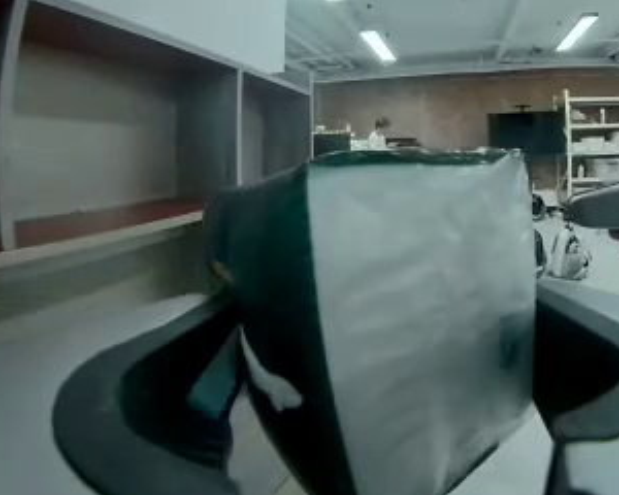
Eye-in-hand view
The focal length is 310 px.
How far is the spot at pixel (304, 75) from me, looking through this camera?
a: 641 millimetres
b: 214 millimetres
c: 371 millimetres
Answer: a: 641 millimetres
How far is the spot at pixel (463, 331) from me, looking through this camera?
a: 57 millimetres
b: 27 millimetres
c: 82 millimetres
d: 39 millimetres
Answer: c: 82 millimetres
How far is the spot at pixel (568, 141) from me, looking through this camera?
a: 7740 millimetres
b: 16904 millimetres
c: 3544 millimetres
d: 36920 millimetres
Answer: c: 3544 millimetres
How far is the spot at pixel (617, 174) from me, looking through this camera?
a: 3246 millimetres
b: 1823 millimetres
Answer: a: 3246 millimetres
